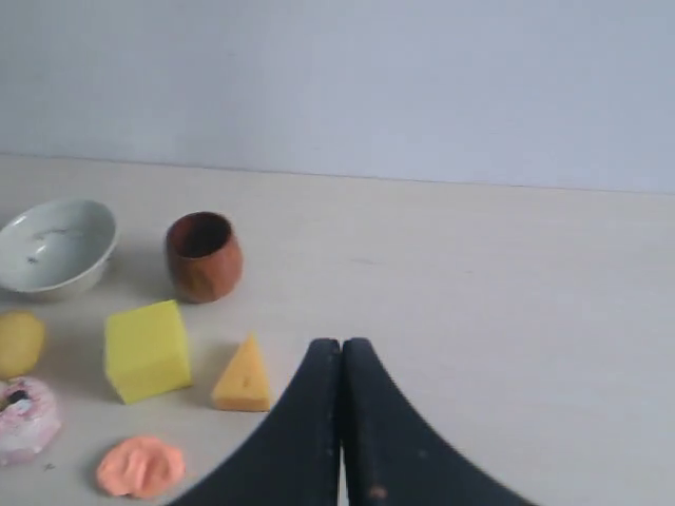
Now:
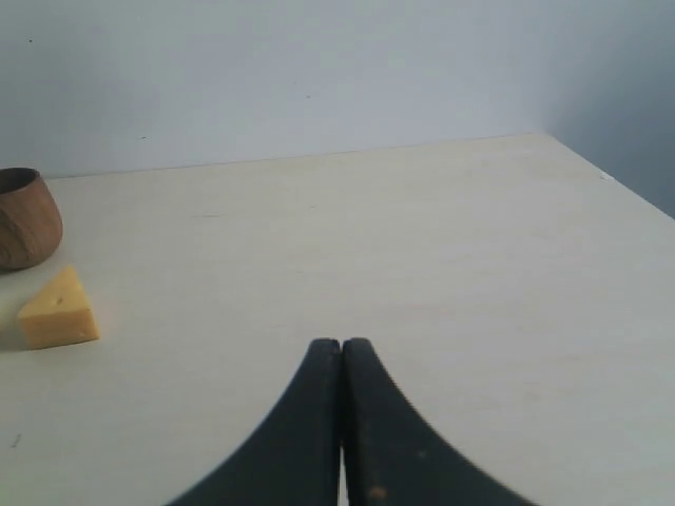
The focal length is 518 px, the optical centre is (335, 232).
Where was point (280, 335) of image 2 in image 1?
hidden
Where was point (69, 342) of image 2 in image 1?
[248, 411]
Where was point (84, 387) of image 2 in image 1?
hidden
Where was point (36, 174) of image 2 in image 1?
[229, 230]
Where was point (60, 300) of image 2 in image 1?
[246, 383]
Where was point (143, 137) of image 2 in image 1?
[314, 153]
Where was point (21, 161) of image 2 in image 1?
[203, 155]
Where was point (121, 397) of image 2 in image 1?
hidden
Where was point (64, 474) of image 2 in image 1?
out of view
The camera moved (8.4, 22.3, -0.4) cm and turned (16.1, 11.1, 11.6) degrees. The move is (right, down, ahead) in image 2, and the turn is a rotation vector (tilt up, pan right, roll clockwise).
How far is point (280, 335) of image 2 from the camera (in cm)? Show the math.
In image 1: hidden, so can't triangulate
Depth ~ 39.4 cm
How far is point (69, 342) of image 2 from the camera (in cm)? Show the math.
In image 1: (248, 411)
Lens distortion: small
Corrected for the turn = (248, 411) rotated by (-16.1, -11.1, -11.6) degrees = (180, 641)
Parallax in y = 641 - 342 = 299 px
Pixels from centre = 641 - 232 = 409 px
Depth = (focal length * move down - pixels from centre * move ahead) / parallax = (518 * 22.3 - 409 * (-0.4)) / 299 = (11551.4 - (-163.6)) / 299 = 11715 / 299 = 39.2 cm
